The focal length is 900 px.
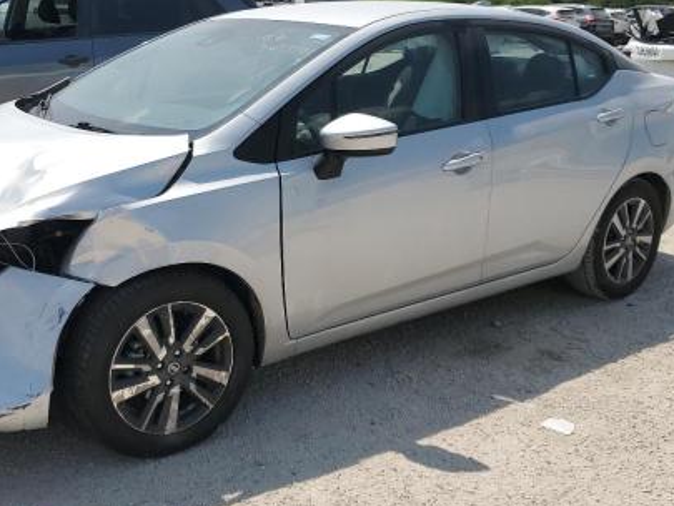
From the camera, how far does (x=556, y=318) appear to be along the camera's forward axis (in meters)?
4.87

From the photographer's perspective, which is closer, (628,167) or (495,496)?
(495,496)

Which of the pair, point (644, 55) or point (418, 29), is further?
point (644, 55)

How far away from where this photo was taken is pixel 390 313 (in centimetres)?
393

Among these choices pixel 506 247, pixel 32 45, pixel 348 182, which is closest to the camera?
pixel 348 182

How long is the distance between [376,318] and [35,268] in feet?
4.99

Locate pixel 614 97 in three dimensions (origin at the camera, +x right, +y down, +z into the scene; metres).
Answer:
(1.43, -0.81, 4.80)

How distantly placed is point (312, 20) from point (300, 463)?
194 centimetres

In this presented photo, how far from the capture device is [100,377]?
9.95ft

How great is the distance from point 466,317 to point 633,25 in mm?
4709

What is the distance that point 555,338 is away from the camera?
460 centimetres

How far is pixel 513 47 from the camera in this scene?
14.4 feet

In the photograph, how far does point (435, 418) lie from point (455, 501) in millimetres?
598

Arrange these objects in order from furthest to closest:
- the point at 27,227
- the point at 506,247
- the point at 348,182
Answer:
the point at 506,247 > the point at 348,182 > the point at 27,227

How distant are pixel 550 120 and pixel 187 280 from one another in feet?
6.91

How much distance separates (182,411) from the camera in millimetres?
3326

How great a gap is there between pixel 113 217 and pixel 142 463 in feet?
2.99

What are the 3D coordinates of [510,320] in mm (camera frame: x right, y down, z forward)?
(900, 351, 4822)

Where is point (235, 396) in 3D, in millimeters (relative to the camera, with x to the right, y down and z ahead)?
(-388, 549, 3438)

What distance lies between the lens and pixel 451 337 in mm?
4561

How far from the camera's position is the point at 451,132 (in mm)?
4017

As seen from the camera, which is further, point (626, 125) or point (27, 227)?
point (626, 125)

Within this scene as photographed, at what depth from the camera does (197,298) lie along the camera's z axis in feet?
10.6
